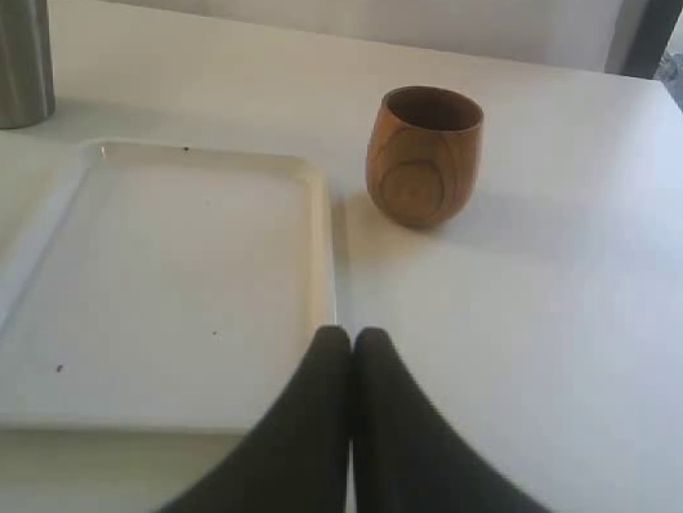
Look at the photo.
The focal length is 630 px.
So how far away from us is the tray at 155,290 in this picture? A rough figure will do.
Approx. 36 cm.
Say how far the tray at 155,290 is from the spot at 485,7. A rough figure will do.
Approx. 51 cm.
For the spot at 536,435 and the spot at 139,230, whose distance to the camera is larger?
The spot at 139,230.
